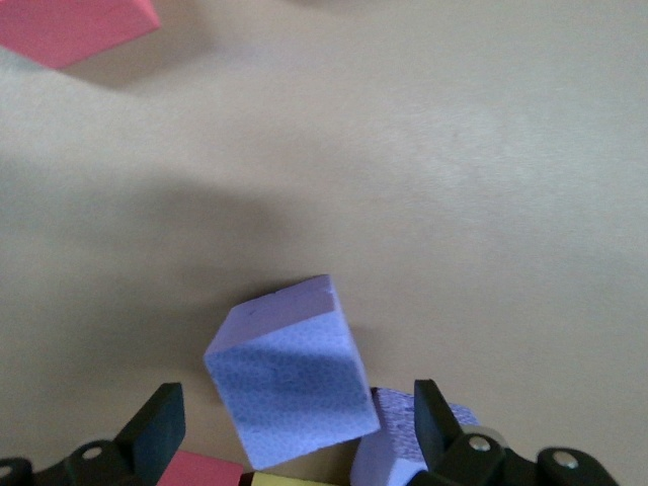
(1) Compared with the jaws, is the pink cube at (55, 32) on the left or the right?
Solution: Left.
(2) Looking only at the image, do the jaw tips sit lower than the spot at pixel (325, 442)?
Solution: No.
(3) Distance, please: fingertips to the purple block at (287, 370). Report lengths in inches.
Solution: 0.4 in.
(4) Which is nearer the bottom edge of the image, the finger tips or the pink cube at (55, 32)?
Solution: The finger tips.
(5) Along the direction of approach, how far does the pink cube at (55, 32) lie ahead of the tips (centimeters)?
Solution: 2.5 cm.
